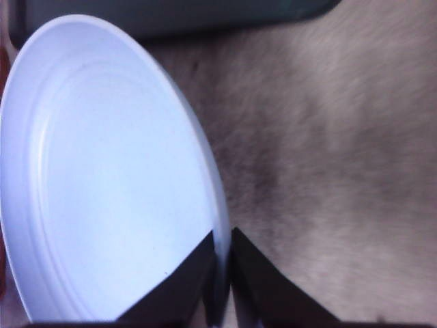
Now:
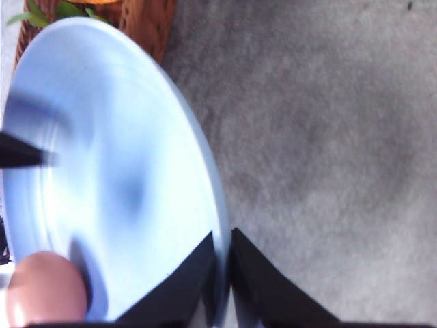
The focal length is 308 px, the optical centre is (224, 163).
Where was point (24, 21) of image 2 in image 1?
out of view
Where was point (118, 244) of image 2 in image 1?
out of view
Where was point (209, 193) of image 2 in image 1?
moved
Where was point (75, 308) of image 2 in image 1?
out of view
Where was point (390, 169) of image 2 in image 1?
hidden
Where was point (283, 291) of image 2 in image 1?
on the gripper
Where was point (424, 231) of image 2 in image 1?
hidden
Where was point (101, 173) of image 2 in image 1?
out of view
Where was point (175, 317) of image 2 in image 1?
on the gripper
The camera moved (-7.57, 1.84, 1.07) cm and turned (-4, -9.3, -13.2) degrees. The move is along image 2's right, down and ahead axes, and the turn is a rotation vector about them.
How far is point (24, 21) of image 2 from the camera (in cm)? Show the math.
Same point in image 1: out of view, so can't triangulate
Estimated depth ≈ 33.1 cm
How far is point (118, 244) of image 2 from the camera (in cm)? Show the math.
Same point in image 1: out of view, so can't triangulate
Estimated depth ≈ 17.5 cm
